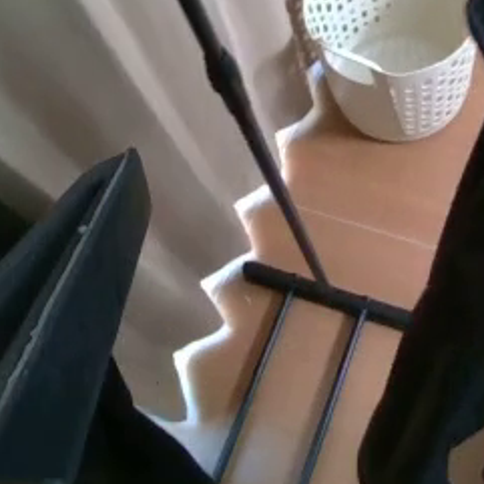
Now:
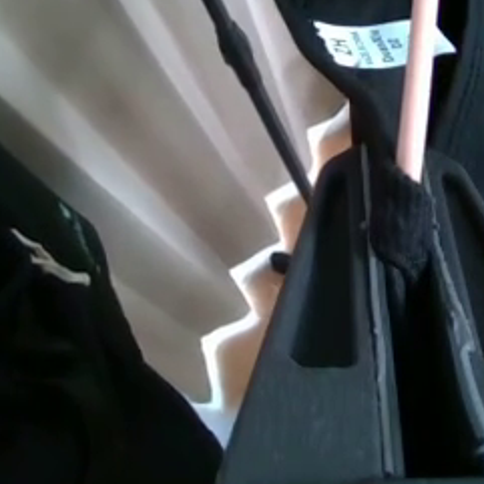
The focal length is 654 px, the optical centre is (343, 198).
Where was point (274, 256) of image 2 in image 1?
[246, 265]
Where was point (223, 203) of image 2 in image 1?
[195, 216]
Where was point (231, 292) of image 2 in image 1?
[204, 305]
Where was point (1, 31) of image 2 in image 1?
out of view
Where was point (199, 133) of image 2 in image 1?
[172, 148]
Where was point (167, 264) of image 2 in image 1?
[140, 284]
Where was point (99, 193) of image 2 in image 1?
hidden
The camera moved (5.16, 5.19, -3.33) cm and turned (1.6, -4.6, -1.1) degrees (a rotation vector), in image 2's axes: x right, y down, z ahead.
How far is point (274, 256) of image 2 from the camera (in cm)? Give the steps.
In image 1: (246, 265)
Lens distortion: small
Without the rotation = (246, 265) rotated by (-1.6, 4.6, 1.1) degrees = (297, 281)
Shift in y = 281 − 256 = 25 px
Pixels from centre = 281 − 198 = 83 px
Depth = (focal length × move down − pixels from centre × move ahead) ÷ shift = (654 × 5.19 − 83 × (-3.33)) ÷ 25 = (3394.26 − (-276.39)) ÷ 25 = 3670.65 ÷ 25 = 146.8 cm
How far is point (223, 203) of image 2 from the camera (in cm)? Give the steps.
In image 1: (195, 216)
Lens distortion: small
Without the rotation = (195, 216) rotated by (-1.6, 4.6, 1.1) degrees = (249, 232)
Shift in y = 232 − 203 = 29 px
Pixels from centre = 232 − 198 = 34 px
Depth = (focal length × move down − pixels from centre × move ahead) ÷ shift = (654 × 5.19 − 34 × (-3.33)) ÷ 29 = (3394.26 − (-113.22)) ÷ 29 = 3507.48 ÷ 29 = 120.9 cm
